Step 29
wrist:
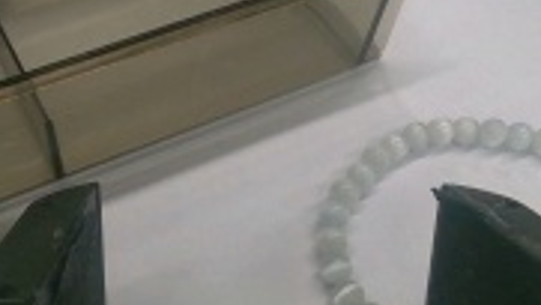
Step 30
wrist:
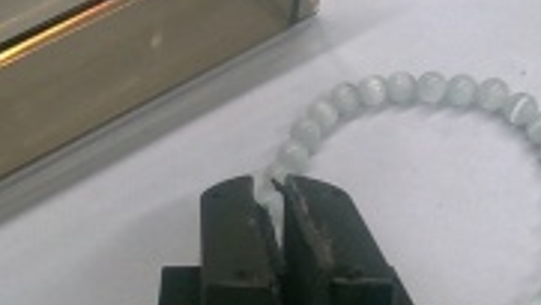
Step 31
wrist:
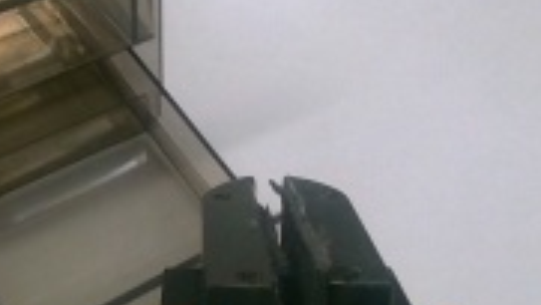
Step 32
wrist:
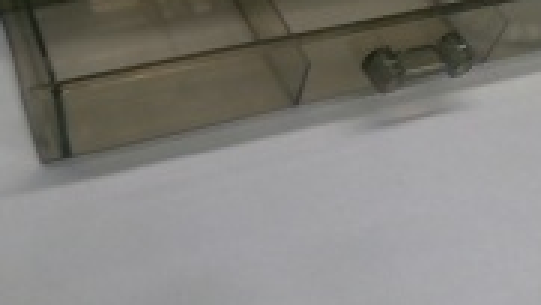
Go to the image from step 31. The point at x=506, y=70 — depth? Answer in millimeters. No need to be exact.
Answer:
278
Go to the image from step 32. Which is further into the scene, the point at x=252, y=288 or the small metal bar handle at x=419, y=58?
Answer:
small metal bar handle at x=419, y=58
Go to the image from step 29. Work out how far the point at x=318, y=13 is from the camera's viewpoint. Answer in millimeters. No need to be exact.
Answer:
131
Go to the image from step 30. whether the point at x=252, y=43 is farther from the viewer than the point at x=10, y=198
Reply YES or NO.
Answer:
YES
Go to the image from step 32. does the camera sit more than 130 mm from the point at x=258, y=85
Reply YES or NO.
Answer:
YES
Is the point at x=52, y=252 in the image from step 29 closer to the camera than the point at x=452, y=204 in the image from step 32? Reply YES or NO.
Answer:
YES
